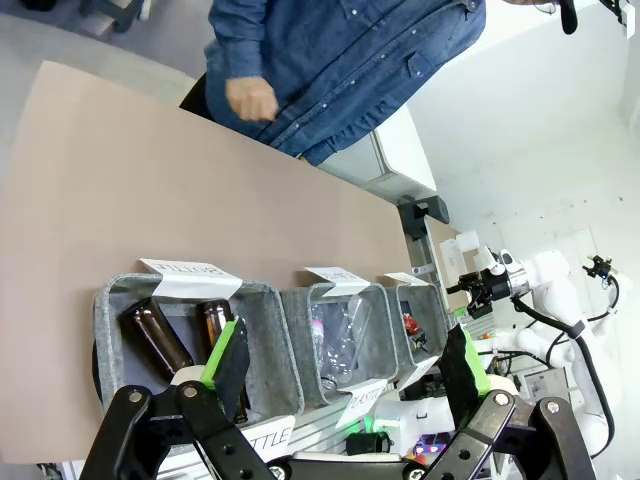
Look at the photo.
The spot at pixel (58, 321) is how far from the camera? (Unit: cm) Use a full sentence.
From where the picture was taken, the spot at pixel (58, 321) is about 38.9 centimeters away.

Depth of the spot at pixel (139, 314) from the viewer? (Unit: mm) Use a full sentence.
The spot at pixel (139, 314) has a depth from the camera of 442 millimeters.

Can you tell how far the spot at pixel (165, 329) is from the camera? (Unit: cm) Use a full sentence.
The distance between the lens and the spot at pixel (165, 329) is 46.0 centimeters.

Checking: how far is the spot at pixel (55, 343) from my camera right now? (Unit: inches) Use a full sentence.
The spot at pixel (55, 343) lies at roughly 14.8 inches from the camera.

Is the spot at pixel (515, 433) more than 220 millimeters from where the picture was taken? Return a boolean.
False

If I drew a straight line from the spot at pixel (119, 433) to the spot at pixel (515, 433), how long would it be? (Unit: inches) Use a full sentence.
In the real scene, the spot at pixel (119, 433) and the spot at pixel (515, 433) are separated by 4.5 inches, point to point.

